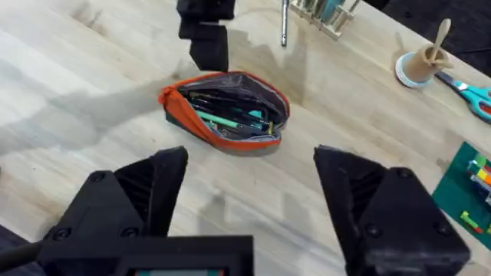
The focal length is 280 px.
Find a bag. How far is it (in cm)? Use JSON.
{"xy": [222, 137], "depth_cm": 47.6}
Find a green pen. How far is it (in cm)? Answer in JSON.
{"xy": [229, 121], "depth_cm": 50.5}
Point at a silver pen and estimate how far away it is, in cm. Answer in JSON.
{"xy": [284, 22], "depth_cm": 60.8}
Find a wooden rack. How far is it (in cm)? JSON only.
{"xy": [322, 14], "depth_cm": 57.7}
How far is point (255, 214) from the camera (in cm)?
50.9
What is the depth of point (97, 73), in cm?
52.7
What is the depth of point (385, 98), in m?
0.60
